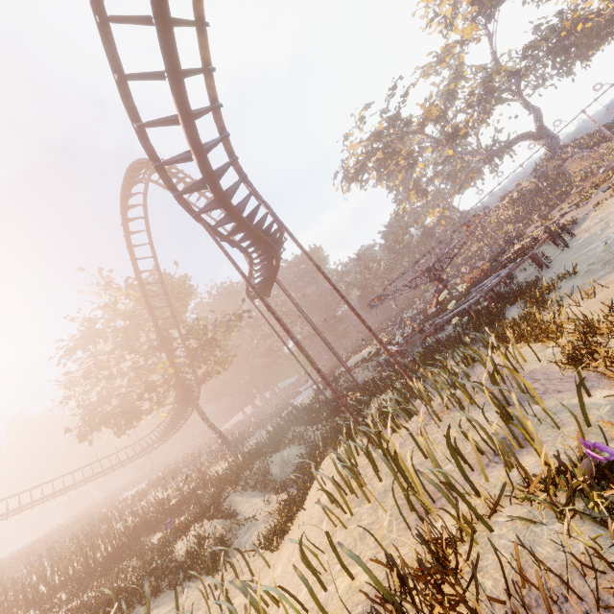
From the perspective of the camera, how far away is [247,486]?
14070 millimetres

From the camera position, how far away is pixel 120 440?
261ft

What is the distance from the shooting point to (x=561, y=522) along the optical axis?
2.93 metres

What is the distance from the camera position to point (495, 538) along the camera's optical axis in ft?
10.3

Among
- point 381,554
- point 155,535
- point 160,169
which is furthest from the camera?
point 155,535

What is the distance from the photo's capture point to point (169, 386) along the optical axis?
81.9 feet

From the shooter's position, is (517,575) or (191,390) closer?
(517,575)

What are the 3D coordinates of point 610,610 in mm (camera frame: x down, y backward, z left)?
(2169, -2193, -2169)

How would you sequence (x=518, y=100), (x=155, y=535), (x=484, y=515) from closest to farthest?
(x=484, y=515)
(x=155, y=535)
(x=518, y=100)

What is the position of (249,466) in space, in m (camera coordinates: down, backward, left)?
(7.92, -15.23, 2.83)

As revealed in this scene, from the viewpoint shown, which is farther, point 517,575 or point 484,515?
point 484,515

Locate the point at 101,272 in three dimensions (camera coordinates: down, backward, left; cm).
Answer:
(-332, -2991, 2005)

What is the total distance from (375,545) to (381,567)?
0.61 meters

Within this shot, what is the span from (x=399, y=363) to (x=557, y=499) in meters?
6.17

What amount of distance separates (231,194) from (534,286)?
12674mm

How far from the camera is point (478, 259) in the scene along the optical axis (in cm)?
4506

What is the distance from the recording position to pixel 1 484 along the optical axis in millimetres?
74125

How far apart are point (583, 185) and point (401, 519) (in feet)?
131

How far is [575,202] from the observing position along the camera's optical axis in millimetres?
27953

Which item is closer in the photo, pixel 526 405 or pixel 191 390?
pixel 526 405

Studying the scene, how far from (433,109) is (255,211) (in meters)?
43.4

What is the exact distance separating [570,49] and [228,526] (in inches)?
2671

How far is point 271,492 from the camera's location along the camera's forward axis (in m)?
13.6
